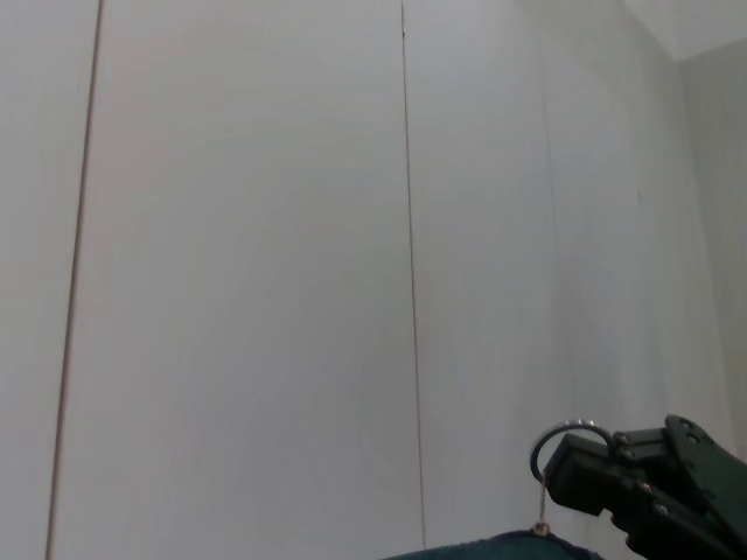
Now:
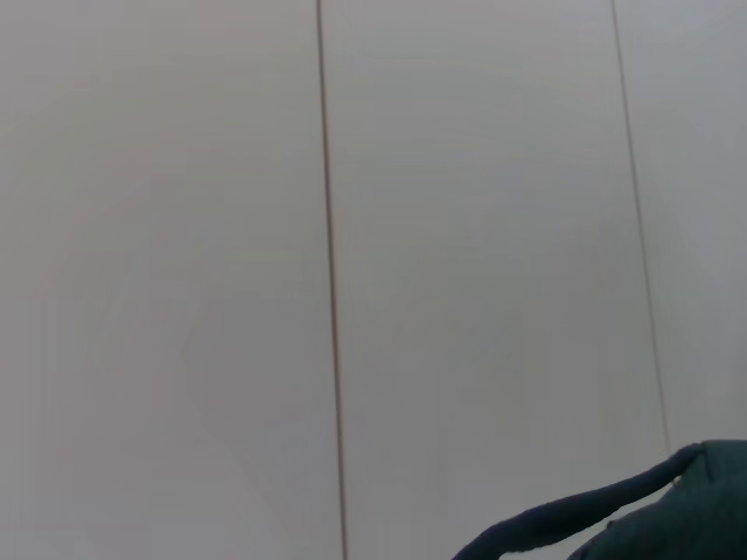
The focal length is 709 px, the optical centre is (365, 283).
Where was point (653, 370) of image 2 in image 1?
[409, 470]
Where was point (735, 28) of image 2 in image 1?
[509, 156]
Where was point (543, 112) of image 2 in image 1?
[322, 208]
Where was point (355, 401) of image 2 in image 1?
[69, 500]
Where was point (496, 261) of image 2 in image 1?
[258, 352]
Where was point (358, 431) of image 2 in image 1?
[69, 535]
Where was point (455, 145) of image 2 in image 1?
[226, 229]
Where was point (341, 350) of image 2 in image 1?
[60, 441]
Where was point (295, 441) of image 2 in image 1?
out of view
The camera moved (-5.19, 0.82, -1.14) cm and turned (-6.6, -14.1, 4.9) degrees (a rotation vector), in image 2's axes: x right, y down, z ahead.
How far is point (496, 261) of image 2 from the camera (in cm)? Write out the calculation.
In image 1: (258, 352)
Lens distortion: small
Corrected for the turn = (258, 352) rotated by (6.6, 14.1, -4.9) degrees = (436, 271)
Shift in x = 436 - 496 = -60 px
Pixels from centre = 436 - 365 = 71 px
Depth = (focal length * move right - pixels from centre * move ahead) / shift = (709 * (-5.19) - 71 * (-1.14)) / (-60) = (-3679.71 - (-80.94)) / (-60) = -3598.77 / (-60) = 60.0 cm
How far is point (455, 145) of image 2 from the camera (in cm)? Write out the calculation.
In image 1: (226, 229)
Lens distortion: small
Corrected for the turn = (226, 229) rotated by (6.6, 14.1, -4.9) degrees = (394, 152)
Shift in x = 394 - 455 = -61 px
Pixels from centre = 394 - 365 = 29 px
Depth = (focal length * move right - pixels from centre * move ahead) / shift = (709 * (-5.19) - 29 * (-1.14)) / (-61) = (-3679.71 - (-33.06)) / (-61) = -3646.65 / (-61) = 59.8 cm
